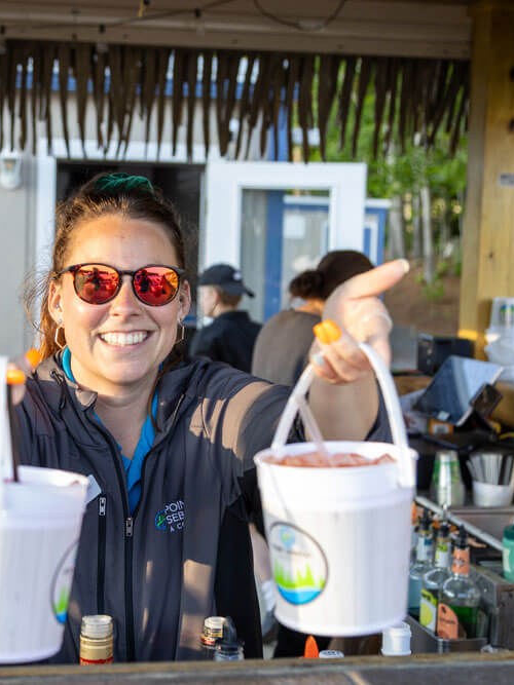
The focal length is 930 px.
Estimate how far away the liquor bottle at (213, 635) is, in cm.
159.2
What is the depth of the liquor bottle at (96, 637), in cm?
142.1
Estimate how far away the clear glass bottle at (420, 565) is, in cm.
312.7
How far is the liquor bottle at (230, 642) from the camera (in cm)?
151.7
